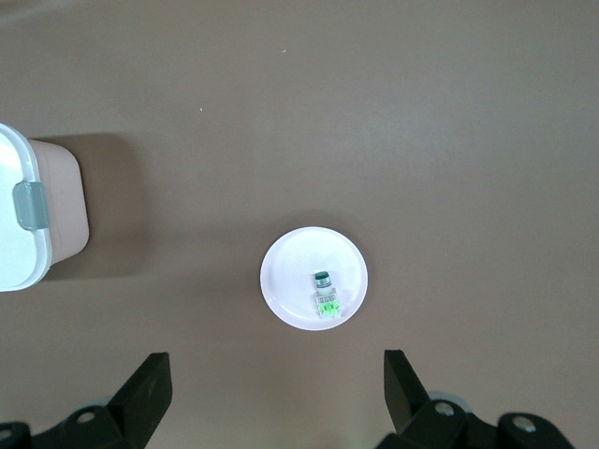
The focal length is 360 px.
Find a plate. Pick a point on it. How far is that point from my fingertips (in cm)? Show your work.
Where the fingertips would meet: pixel (277, 357), depth ≈ 16.4 cm
Plate: pixel (306, 252), depth ≈ 63.0 cm
Ahead = object depth − fingertip depth = 63.0 − 16.4 = 46.6 cm
Right of the fingertips ≈ 1.9 cm
Down from the fingertips ≈ -1.5 cm
Total distance = √(ahead² + right² + down²) = √(46.6² + 1.9² + (-1.5)²) = 46.7 cm
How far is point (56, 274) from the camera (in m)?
0.675
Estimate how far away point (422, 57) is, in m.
0.577
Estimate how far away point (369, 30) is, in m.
0.576
